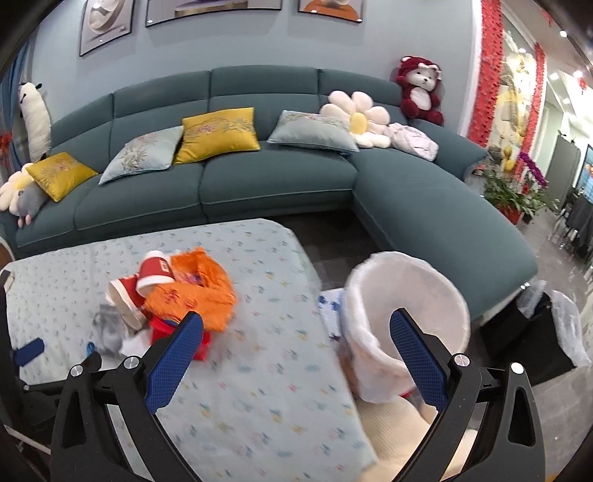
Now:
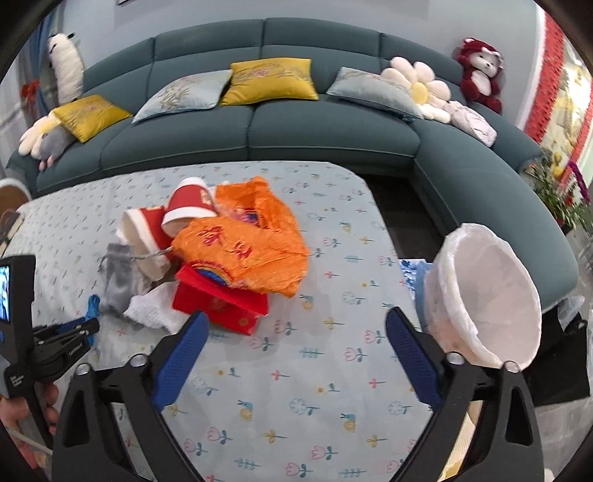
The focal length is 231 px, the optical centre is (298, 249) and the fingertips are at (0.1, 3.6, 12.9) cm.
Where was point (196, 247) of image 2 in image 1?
[160, 305]
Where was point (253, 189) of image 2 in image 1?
[196, 257]
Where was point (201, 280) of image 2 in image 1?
[166, 326]
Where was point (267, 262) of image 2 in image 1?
[207, 310]
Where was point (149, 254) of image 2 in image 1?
[130, 311]
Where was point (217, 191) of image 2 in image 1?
[172, 260]
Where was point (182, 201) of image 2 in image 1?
[149, 271]
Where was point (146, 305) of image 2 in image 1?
[133, 346]
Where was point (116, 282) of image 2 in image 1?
[108, 332]
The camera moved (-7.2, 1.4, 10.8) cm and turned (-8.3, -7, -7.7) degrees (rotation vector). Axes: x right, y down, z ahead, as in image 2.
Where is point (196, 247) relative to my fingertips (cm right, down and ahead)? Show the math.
In image 1: (160, 305)
Lens distortion: too large to triangulate
Estimated depth ≈ 20.4 cm
Right of the camera ≈ -9.7 cm
Down from the camera ≈ -0.2 cm
Offset = (right, down, depth) - fingertips = (-9.7, -0.2, 20.4) - (0.1, 3.6, 12.9) = (-9.8, -3.8, 7.5) cm
Between the fingers? no
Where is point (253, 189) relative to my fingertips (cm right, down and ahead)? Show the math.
In image 1: (196, 257)
Lens distortion: too large to triangulate
Estimated depth ≈ 28.8 cm
Right of the camera ≈ -5.8 cm
Down from the camera ≈ -7.8 cm
Offset = (right, down, depth) - fingertips = (-5.8, -7.8, 28.8) - (0.1, 3.6, 12.9) = (-5.9, -11.4, 15.9) cm
Between the fingers? no
